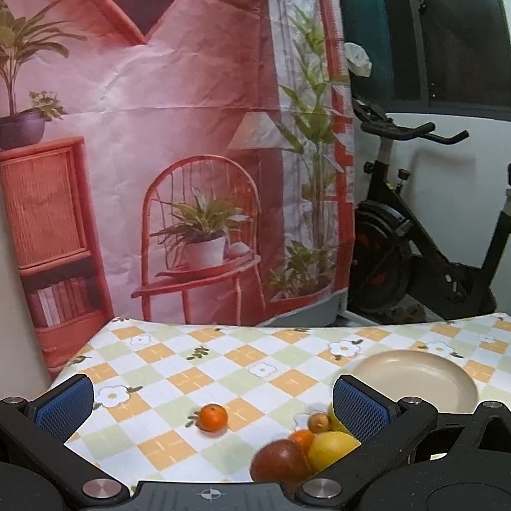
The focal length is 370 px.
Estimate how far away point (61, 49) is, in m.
0.700
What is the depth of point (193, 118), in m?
0.949
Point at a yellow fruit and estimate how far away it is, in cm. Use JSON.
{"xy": [328, 447], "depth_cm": 34.8}
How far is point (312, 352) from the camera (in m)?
0.611
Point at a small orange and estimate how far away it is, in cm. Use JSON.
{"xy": [212, 418], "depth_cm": 44.8}
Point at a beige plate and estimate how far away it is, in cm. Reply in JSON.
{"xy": [400, 372], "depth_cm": 51.3}
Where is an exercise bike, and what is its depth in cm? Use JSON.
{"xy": [398, 260], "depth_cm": 139.5}
